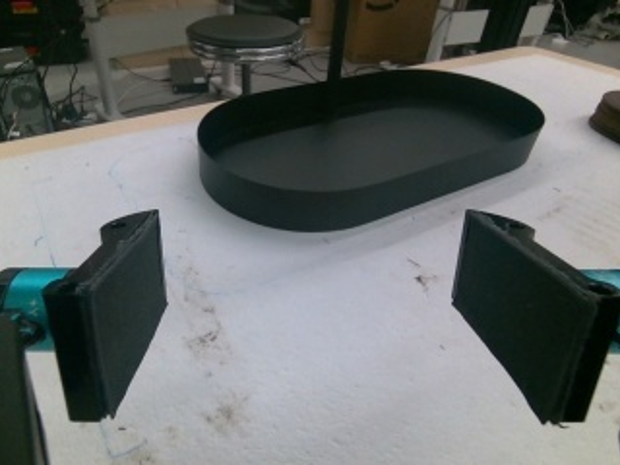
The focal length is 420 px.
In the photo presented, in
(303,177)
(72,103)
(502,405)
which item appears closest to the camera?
(502,405)

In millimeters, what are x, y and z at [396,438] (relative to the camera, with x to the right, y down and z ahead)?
(33, 80, 166)

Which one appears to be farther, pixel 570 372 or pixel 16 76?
pixel 16 76

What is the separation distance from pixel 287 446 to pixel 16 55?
5.427 feet

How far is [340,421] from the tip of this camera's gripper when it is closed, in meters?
0.088

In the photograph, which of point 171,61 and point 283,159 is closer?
point 283,159

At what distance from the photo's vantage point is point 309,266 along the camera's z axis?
238mm

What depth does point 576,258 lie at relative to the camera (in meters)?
0.265

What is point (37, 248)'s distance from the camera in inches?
8.94

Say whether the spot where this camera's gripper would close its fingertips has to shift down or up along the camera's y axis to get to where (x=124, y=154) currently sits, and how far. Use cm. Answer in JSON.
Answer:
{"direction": "up", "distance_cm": 6.9}

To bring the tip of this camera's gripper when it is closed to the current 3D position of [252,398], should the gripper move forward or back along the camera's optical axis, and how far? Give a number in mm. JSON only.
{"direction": "forward", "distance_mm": 58}

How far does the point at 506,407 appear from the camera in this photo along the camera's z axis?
18.2 cm

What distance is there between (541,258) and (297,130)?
0.306 m

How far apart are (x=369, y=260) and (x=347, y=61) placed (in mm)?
2602

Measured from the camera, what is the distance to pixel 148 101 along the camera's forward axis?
190.2cm

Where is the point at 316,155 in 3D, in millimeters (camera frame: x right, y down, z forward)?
(4, -61, 337)

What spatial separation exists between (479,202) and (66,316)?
289 millimetres

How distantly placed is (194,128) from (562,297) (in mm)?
336

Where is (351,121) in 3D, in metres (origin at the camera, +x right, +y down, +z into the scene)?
(0.037, -0.103, 0.393)

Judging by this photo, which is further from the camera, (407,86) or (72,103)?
(72,103)

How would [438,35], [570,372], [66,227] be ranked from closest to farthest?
[570,372], [66,227], [438,35]

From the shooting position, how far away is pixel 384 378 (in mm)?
186

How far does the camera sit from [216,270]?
228mm

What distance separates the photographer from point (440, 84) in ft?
1.412

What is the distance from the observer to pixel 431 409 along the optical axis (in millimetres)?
177

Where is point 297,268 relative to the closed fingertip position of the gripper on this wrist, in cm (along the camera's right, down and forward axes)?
(-0.7, 1.2, 12.1)

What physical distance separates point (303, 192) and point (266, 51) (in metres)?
0.897
